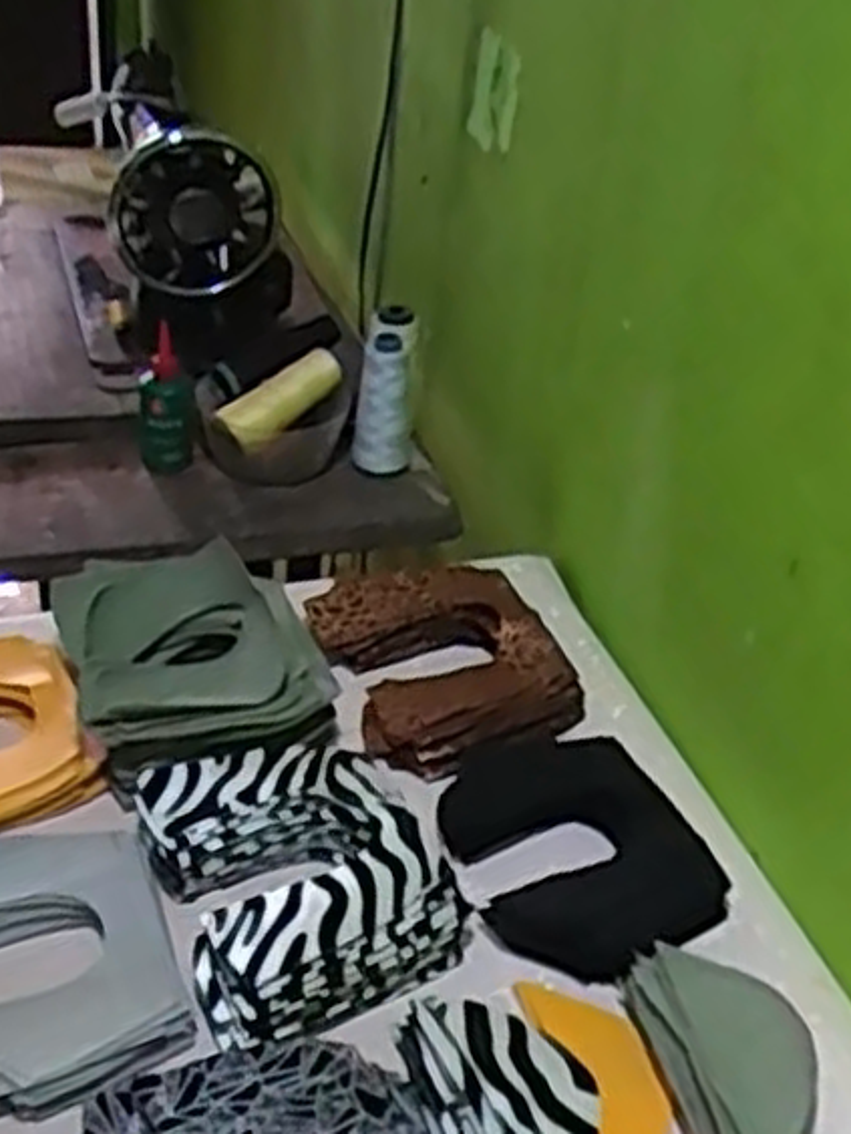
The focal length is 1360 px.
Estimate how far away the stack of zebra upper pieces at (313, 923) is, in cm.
71.3
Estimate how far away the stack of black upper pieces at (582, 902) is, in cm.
75.2
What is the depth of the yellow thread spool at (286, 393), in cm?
110.0
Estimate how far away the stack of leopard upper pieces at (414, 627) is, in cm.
88.5
